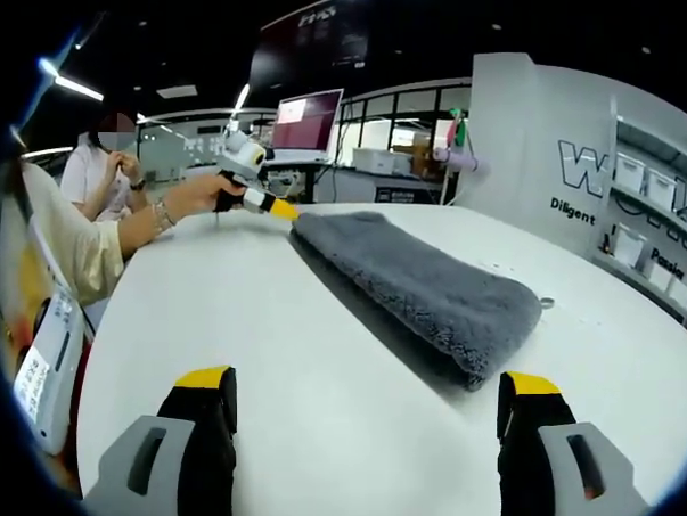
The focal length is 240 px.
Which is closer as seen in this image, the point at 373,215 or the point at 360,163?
the point at 373,215

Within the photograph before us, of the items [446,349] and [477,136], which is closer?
[446,349]

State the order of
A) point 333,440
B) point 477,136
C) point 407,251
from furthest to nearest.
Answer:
point 477,136 > point 407,251 > point 333,440

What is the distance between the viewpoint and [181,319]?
0.190 m

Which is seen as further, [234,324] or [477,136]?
[477,136]

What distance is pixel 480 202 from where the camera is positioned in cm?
229.3

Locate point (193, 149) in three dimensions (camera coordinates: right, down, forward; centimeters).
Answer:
(-409.7, -290.4, 508.6)

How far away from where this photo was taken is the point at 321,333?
20.5 centimetres

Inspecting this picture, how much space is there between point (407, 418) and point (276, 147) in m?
0.975

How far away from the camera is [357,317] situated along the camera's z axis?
23.0 cm

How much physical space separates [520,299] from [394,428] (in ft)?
0.612

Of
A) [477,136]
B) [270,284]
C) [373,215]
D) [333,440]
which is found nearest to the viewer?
[333,440]

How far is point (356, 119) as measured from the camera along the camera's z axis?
5.049m

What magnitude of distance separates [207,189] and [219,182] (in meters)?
0.026

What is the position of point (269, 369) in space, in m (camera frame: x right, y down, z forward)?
(-0.056, 0.082, 0.159)

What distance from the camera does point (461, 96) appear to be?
2.746 metres

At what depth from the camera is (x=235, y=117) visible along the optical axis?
5442 mm

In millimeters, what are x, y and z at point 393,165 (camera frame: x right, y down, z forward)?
(520, -984, 2390)

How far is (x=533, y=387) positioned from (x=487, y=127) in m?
2.867

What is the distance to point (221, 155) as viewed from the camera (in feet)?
1.143

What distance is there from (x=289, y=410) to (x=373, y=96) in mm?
5671

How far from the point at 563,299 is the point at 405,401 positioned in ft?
1.217

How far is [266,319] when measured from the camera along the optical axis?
21.3cm
